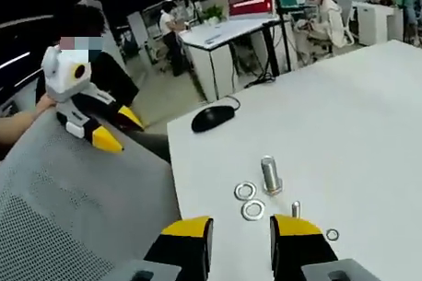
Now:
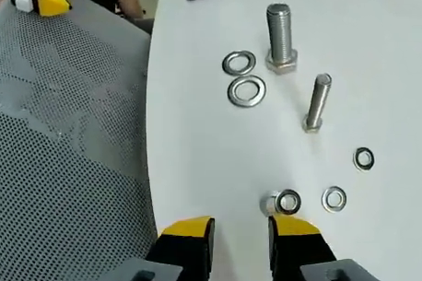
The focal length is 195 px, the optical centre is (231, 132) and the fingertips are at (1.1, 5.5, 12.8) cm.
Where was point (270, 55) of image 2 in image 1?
[265, 185]
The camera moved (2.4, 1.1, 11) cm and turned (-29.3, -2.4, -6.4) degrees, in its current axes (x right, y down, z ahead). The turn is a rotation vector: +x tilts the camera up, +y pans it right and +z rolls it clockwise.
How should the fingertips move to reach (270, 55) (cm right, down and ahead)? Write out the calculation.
Same point in image 1: (265, 185)
Lens distortion: too large to triangulate
Estimated depth ~ 17.8 cm
Right of the camera ~ 3.8 cm
Down from the camera ~ -7.5 cm
Offset = (right, down, depth) - fingertips = (3.8, -7.5, 17.8) - (1.1, 5.5, 12.8) = (2.7, -13.0, 5.0) cm
Between the fingers? no
